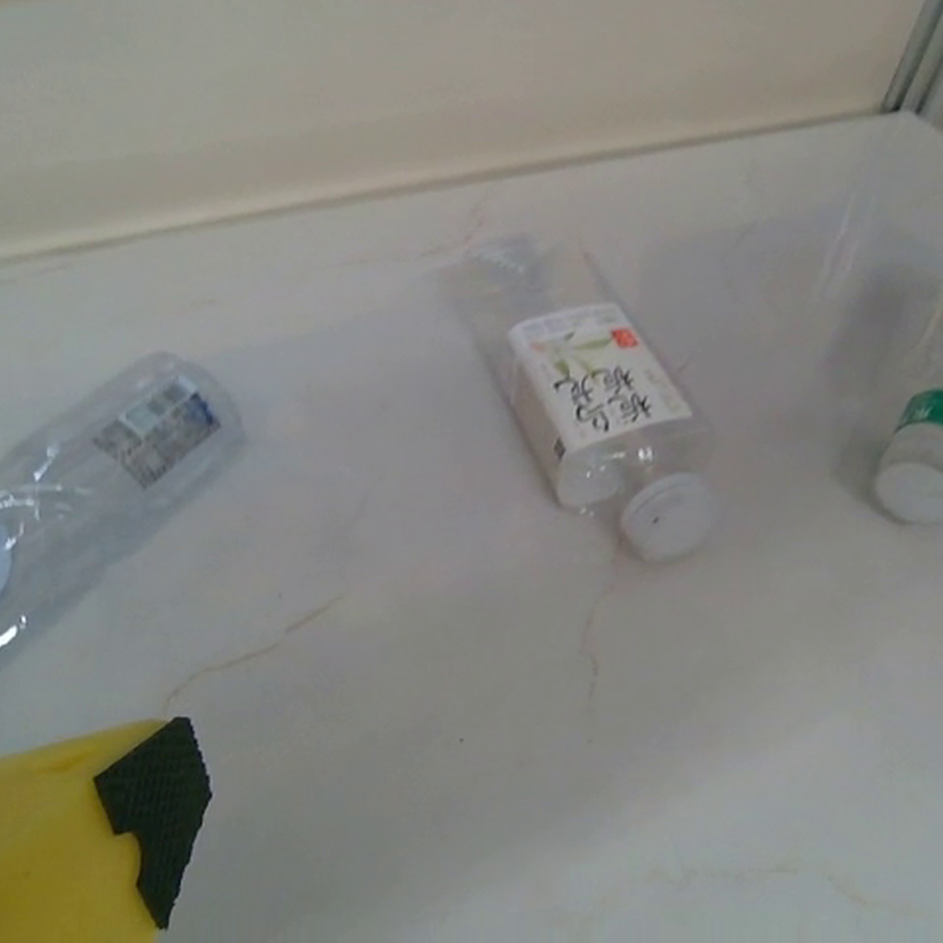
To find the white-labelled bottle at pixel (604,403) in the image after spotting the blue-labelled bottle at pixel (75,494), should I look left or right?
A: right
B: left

A

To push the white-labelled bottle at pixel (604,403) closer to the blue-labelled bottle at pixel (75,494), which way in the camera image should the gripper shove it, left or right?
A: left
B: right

A

